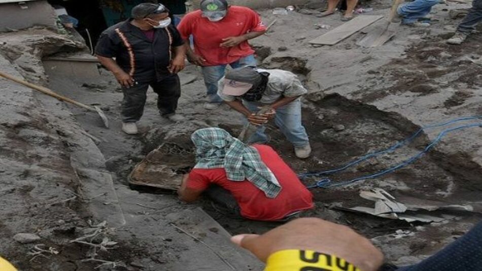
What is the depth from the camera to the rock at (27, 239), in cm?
275.4
